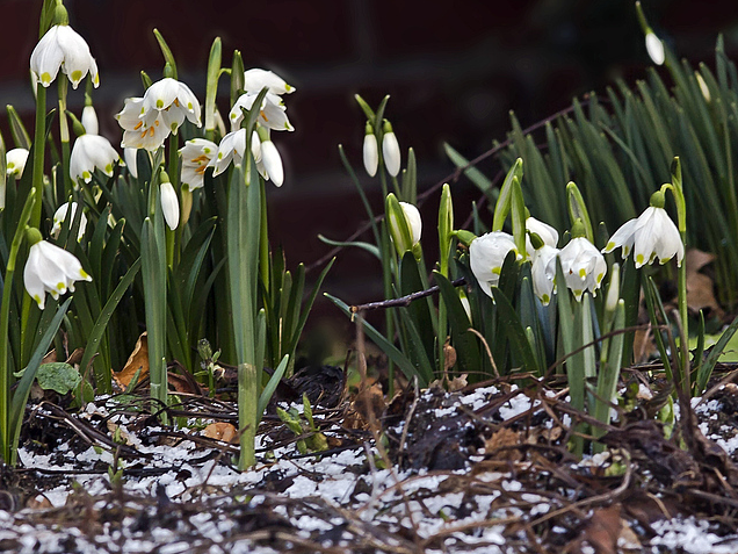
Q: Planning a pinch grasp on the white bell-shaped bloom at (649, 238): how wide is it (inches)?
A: 1.0 inches
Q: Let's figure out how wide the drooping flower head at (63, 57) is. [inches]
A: 1.0 inches
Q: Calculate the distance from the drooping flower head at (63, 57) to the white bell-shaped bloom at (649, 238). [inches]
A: 8.8 inches
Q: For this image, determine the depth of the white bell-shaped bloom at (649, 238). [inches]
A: 21.9 inches
